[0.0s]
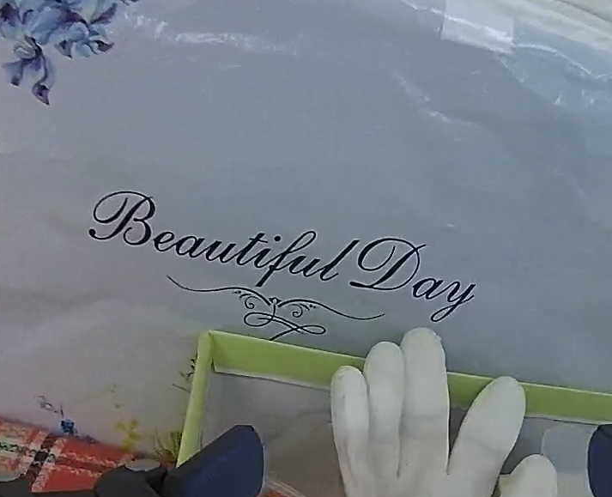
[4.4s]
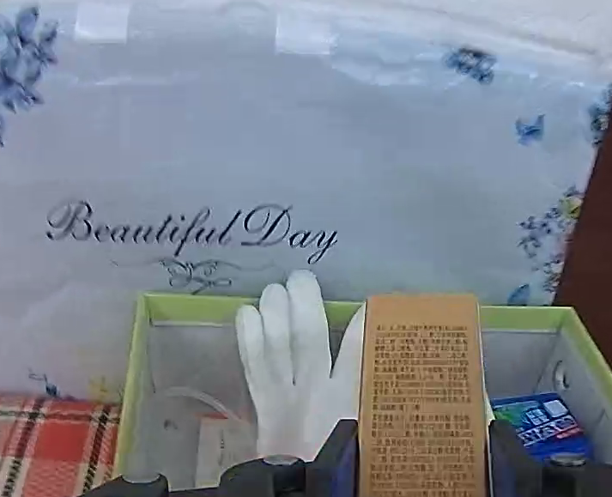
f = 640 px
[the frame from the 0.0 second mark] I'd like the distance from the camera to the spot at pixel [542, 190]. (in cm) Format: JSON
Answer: {"value_cm": 25.9}
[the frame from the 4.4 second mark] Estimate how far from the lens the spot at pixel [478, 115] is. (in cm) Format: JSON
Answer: {"value_cm": 34.7}
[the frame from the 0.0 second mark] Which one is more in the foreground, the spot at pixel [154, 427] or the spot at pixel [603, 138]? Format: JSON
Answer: {"value": "spot at pixel [603, 138]"}
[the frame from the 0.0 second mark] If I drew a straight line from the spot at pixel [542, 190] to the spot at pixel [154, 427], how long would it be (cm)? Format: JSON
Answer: {"value_cm": 22.9}
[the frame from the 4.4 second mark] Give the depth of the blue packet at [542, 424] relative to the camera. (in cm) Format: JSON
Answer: {"value_cm": 34.9}
